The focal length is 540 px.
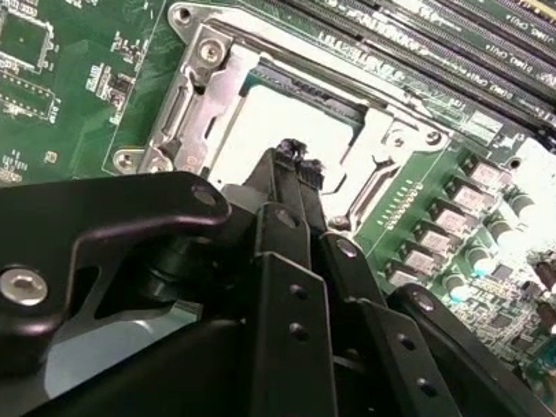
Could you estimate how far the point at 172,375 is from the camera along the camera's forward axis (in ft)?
0.241

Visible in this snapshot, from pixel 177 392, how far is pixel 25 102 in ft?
0.487

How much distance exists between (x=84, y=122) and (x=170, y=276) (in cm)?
10.4

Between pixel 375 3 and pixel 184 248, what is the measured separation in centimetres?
10.5

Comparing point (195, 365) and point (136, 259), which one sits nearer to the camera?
point (195, 365)

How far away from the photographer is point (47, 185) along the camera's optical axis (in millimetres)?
88

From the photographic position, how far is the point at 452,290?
217 millimetres

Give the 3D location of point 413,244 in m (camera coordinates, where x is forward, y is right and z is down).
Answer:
(0.212, 0.052, 0.014)

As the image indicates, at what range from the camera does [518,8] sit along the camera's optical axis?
170 millimetres

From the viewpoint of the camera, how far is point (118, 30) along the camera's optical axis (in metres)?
0.172

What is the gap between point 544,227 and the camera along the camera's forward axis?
0.213 meters

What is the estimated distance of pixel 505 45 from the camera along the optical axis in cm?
17.5

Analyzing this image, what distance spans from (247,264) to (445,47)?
11.0cm

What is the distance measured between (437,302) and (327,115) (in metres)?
0.078

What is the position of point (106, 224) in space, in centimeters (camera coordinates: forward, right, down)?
(8.8, -2.8, 0.3)

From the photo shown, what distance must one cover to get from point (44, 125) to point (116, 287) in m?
0.109

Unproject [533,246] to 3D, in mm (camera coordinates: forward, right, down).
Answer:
(217, 99, 15)

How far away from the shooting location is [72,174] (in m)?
0.198

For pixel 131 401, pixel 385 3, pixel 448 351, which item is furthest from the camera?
pixel 385 3

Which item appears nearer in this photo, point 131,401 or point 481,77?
point 131,401

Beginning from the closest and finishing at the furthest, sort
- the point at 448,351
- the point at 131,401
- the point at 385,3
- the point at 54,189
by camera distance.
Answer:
1. the point at 131,401
2. the point at 54,189
3. the point at 448,351
4. the point at 385,3

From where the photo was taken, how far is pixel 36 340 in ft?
0.217

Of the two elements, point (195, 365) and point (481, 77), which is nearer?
point (195, 365)
